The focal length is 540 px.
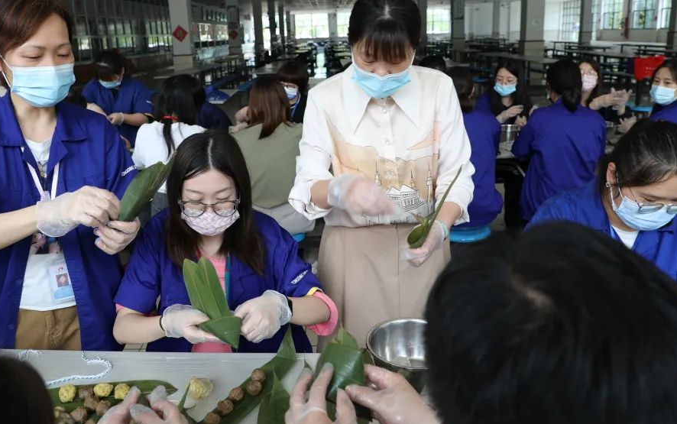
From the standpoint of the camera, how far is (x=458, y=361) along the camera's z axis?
54 cm

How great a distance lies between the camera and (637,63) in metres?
8.09

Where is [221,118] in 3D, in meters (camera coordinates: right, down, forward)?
(-0.93, -0.75, 4.27)

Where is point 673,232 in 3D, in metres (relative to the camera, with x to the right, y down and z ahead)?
(0.97, 0.06, 1.63)

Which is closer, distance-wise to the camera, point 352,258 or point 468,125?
point 352,258

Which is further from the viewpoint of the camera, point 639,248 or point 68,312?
point 639,248

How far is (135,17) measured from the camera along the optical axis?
18825 mm

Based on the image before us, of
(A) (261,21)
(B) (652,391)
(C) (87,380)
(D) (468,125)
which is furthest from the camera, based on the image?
(A) (261,21)

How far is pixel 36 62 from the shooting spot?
1.31 metres

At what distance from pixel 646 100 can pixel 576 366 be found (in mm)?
10846

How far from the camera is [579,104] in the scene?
3213mm

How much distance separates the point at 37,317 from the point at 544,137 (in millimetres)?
2716

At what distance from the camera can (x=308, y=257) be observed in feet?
10.5

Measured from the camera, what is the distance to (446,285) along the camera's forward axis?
573 millimetres

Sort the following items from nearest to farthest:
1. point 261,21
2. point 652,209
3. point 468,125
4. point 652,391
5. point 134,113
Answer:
1. point 652,391
2. point 652,209
3. point 468,125
4. point 134,113
5. point 261,21

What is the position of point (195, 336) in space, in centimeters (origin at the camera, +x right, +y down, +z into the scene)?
(-32, 28, 120)

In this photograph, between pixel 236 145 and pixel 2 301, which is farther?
pixel 236 145

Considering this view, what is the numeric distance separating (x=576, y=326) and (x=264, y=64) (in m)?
15.5

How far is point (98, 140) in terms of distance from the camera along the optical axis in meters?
1.42

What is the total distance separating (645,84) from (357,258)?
1111 cm

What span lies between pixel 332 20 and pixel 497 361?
38.3 meters

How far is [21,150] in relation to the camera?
1.33m

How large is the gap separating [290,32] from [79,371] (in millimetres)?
36501
